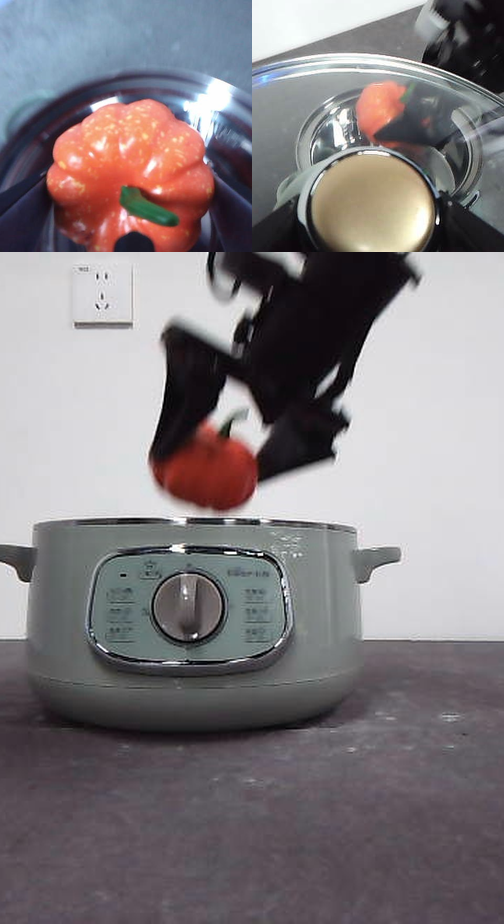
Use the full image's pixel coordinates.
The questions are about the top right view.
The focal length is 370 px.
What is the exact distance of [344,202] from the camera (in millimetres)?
106

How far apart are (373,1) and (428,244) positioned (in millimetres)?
880

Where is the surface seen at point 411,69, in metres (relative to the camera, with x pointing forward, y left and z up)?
(0.207, -0.018, 0.031)

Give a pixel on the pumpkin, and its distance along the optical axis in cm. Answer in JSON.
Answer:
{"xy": [381, 105], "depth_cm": 20.8}

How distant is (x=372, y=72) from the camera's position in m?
0.21

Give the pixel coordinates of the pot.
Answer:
(323, 137)

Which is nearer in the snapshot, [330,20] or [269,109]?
[269,109]

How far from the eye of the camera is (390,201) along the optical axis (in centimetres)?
10.7

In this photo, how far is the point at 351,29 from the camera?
0.94 m

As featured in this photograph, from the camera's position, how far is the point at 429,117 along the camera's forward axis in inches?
8.20

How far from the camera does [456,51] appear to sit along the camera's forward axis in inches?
13.58

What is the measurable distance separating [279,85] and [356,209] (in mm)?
110

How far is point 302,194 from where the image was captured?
0.11m

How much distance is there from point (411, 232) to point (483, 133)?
0.11 m

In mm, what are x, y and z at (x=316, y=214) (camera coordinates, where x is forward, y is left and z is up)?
(104, 17, -25)

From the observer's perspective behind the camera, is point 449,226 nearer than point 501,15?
Yes

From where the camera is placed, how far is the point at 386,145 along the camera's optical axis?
0.21 meters

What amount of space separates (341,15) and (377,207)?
2.766 ft

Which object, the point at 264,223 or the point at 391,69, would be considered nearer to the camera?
the point at 264,223
